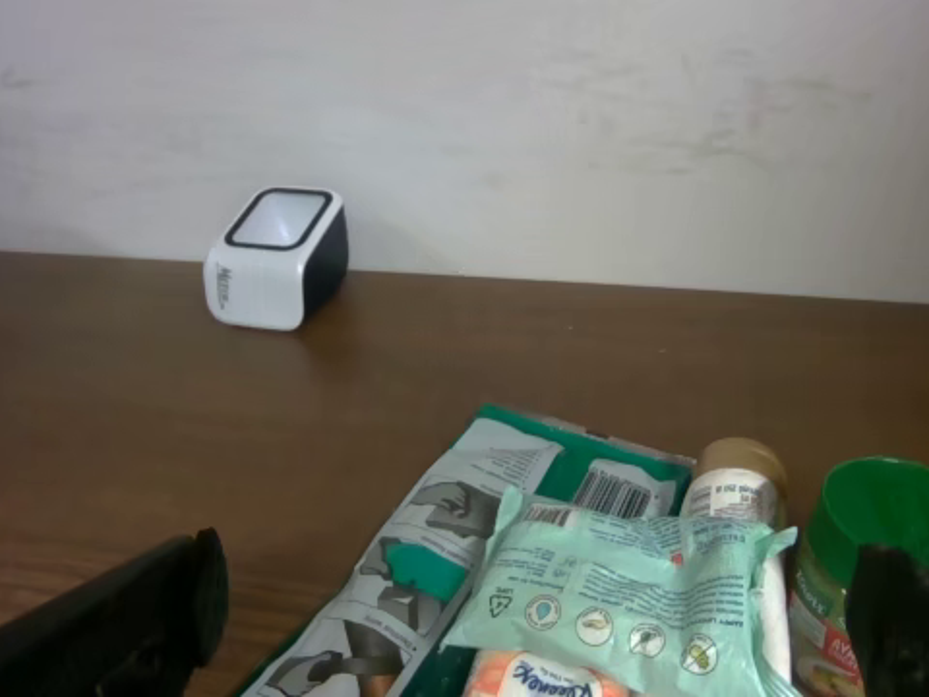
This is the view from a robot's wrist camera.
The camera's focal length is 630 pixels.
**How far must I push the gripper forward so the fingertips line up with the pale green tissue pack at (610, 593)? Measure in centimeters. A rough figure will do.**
Estimated 10 centimeters.

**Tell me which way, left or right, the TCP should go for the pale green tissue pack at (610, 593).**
The pale green tissue pack at (610, 593)? right.

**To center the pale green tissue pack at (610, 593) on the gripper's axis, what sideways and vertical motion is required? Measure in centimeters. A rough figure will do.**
It's 3 centimeters right and 11 centimeters down in the gripper's frame.

